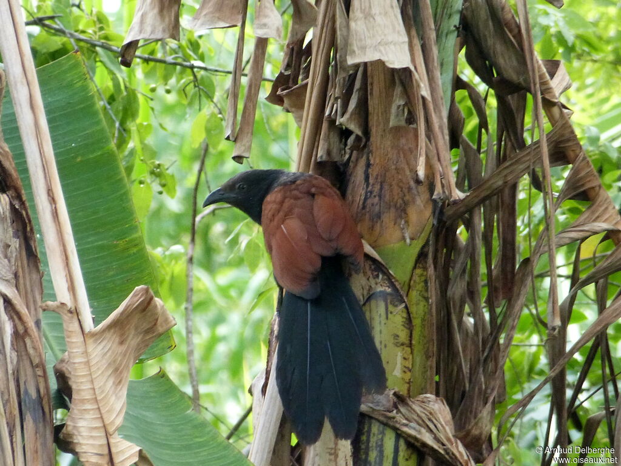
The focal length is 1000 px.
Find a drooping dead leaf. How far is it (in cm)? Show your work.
Location: (250, 102)
Edges: (239, 162), (268, 0)
Size in the image = sqrt((268 - 239)^2 + (162 - 0)^2) = 165 px
Real size: about 20.1 cm
Depth = focal length * real size / size in the image = 1000 * 20.1 / 165 = 121.8 cm
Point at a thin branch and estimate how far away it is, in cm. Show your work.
Location: (190, 290)
Edges: (192, 408), (205, 141)
Size in the image = sqrt((205 - 192)^2 + (408 - 141)^2) = 267 px
Real size: about 48.0 cm
Depth = focal length * real size / size in the image = 1000 * 48.0 / 267 = 179.8 cm
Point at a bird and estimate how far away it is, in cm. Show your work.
Location: (312, 298)
Edges: (281, 170), (344, 438)
Size in the image = sqrt((344 - 281)^2 + (438 - 170)^2) = 275 px
Real size: about 34.1 cm
Depth = focal length * real size / size in the image = 1000 * 34.1 / 275 = 124.0 cm
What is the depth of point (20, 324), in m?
0.947
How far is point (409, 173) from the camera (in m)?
1.185
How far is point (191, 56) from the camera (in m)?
1.769
